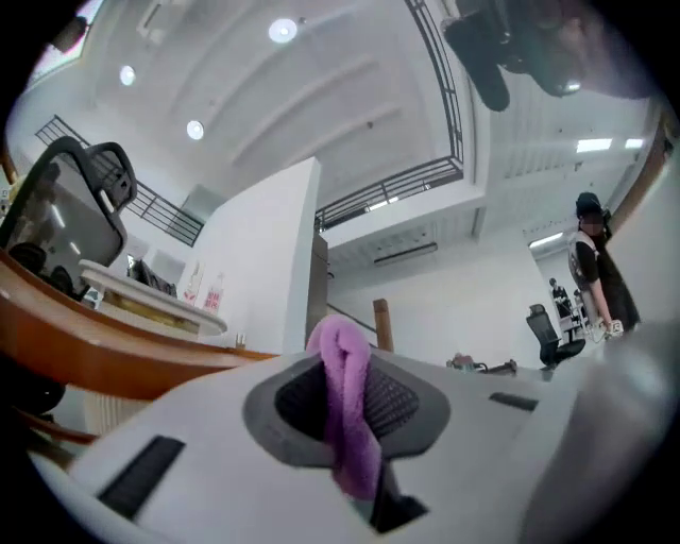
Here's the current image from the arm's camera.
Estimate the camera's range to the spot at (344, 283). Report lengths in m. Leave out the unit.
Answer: 3.441
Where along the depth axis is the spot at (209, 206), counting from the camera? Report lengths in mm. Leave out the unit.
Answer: 3610
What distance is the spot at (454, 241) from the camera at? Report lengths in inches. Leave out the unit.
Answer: 101.9
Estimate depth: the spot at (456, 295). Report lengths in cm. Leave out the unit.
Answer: 226.9
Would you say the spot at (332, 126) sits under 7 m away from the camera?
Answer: Yes
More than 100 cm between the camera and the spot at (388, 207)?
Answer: Yes
